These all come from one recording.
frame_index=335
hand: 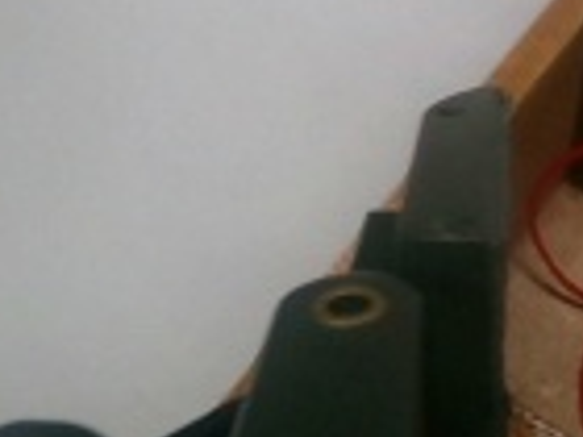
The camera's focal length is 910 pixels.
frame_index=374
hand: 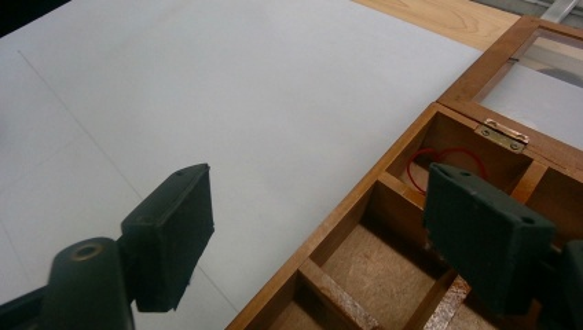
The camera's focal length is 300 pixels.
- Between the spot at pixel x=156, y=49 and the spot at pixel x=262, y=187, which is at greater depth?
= spot at pixel x=156, y=49
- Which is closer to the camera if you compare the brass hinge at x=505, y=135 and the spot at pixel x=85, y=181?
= brass hinge at x=505, y=135
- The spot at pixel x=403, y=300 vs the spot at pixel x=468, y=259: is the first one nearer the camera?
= no
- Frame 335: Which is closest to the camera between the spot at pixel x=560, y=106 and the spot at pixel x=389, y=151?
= spot at pixel x=560, y=106
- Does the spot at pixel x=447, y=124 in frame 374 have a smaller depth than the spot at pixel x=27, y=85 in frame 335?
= yes
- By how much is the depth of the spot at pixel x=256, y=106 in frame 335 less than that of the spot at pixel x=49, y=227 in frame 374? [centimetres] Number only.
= 3.2
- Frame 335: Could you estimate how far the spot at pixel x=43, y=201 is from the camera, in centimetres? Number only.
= 20.3
